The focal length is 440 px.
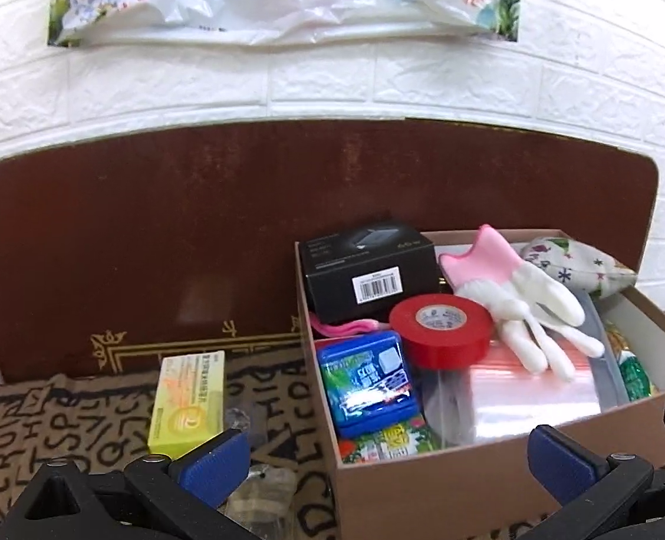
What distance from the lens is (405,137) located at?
16.19 inches

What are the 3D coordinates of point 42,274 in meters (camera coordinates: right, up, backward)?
(-0.317, 0.006, -0.404)

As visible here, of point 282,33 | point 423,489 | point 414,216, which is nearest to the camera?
point 423,489

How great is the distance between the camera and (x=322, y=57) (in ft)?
1.305

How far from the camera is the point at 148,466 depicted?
0.296 ft

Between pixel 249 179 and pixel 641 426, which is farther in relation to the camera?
pixel 249 179

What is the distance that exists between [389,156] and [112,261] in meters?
0.297

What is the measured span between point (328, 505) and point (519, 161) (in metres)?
0.385

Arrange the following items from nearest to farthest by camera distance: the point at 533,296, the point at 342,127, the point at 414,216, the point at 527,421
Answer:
the point at 527,421 < the point at 533,296 < the point at 342,127 < the point at 414,216

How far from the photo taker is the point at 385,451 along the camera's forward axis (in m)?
0.251

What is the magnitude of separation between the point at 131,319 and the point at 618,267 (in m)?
0.485

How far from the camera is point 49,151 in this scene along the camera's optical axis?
36.1 cm

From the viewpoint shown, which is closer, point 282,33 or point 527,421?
point 527,421

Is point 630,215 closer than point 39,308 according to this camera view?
No

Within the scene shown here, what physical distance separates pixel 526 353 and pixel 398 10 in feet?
1.068

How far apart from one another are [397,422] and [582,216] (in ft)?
1.216

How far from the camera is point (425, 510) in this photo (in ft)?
0.741

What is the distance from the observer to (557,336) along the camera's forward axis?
0.293 metres

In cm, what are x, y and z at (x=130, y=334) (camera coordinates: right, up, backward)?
(-22.6, -6.4, -44.9)

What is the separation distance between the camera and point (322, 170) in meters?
0.414

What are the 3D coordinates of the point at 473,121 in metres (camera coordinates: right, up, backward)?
(0.150, 0.168, -0.450)

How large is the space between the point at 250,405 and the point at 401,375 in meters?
0.179

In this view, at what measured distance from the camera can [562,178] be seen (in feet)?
1.469
